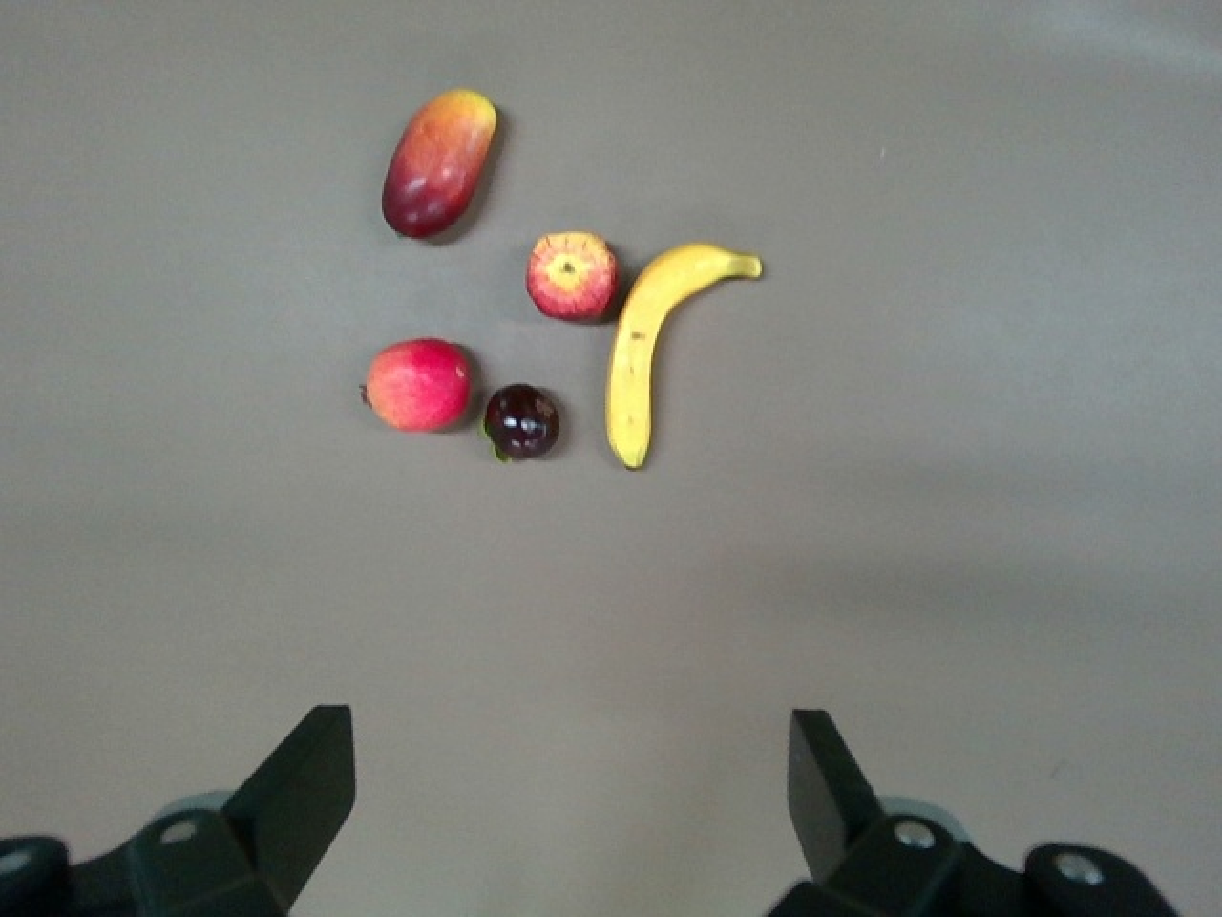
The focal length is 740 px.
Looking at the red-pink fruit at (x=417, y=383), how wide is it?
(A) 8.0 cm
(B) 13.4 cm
(A)
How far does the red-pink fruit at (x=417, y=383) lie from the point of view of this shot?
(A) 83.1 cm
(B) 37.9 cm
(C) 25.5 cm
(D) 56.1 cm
(D)
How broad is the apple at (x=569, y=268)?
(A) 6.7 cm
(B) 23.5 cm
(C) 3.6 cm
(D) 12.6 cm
(A)
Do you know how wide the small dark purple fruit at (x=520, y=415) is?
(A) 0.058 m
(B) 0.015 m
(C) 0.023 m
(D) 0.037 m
(A)
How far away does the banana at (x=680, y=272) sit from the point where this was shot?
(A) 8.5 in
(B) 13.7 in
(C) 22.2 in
(C)
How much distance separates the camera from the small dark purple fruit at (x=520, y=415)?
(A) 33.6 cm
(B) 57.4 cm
(B)
